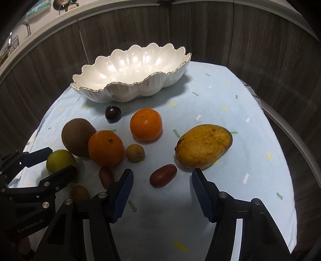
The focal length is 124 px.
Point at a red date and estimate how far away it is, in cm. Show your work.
Location: (163, 175)
Endpoints: (150, 184), (176, 167)
Size in pixels = sqrt((176 - 150)^2 + (184 - 167)^2) = 31 px
Real size: about 3.4 cm
Distance = focal length * real size / size in pixels = 124 * 3.4 / 31 = 13.6 cm
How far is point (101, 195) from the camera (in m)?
0.070
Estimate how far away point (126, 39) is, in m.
0.424
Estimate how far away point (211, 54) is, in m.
0.378
